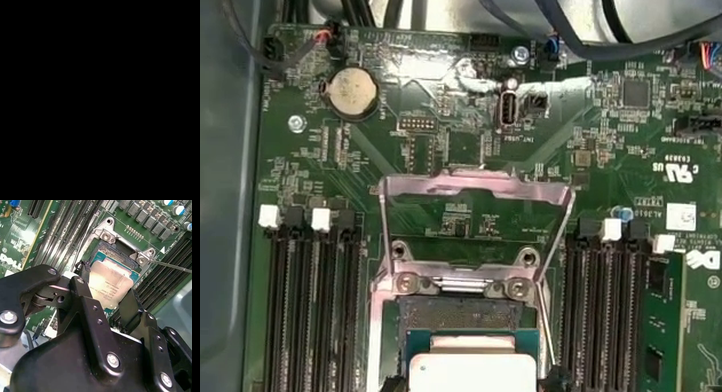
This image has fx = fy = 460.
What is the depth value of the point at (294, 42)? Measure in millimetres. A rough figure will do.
195

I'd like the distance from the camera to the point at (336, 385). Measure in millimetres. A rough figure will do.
188

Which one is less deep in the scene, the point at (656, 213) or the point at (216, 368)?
point at (216, 368)

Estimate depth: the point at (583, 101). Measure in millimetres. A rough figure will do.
202

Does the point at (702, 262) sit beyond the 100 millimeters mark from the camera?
yes

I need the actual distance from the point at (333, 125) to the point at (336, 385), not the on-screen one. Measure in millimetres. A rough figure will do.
111

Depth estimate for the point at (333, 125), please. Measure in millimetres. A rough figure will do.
195

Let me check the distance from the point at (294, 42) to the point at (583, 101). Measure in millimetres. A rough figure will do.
129

